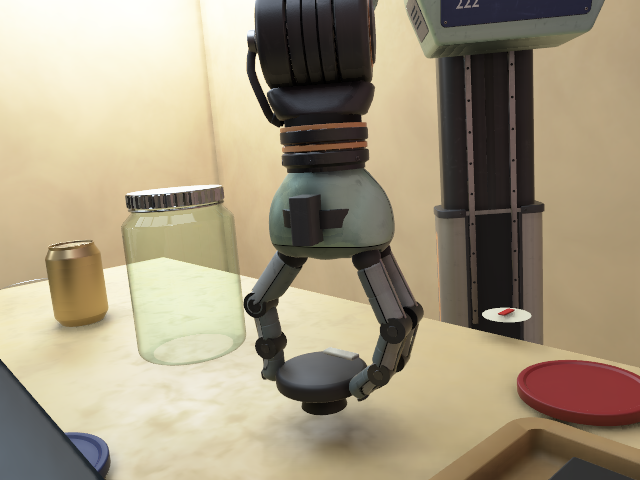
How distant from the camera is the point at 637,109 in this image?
1668mm

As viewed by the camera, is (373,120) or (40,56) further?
(40,56)

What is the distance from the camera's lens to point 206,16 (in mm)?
3405

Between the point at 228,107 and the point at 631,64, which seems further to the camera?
the point at 228,107

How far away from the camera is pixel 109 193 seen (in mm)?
3157

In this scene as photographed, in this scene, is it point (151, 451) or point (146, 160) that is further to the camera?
point (146, 160)

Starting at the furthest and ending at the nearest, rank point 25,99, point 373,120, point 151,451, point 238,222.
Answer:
point 238,222
point 25,99
point 373,120
point 151,451

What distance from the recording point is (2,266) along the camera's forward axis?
9.270ft

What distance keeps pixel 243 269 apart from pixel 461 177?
2642 millimetres

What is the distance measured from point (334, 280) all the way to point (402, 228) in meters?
0.584

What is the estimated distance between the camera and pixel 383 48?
237.9 cm

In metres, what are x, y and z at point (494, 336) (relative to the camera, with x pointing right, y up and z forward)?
(0.186, -0.103, 0.579)

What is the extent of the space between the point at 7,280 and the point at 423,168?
221.2cm

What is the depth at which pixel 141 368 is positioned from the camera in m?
0.566

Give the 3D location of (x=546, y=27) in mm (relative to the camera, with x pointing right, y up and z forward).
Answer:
(357, 335, 853)

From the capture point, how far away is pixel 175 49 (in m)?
3.352

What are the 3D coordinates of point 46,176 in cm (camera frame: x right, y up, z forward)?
(-147.9, 34.3, 293.0)

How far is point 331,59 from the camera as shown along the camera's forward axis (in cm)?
33.2

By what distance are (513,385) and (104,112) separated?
310.8cm

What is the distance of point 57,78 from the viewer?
115.27 inches

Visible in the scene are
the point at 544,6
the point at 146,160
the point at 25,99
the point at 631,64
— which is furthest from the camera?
the point at 146,160

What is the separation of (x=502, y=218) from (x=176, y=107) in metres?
2.744

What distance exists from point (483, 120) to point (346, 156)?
790 millimetres
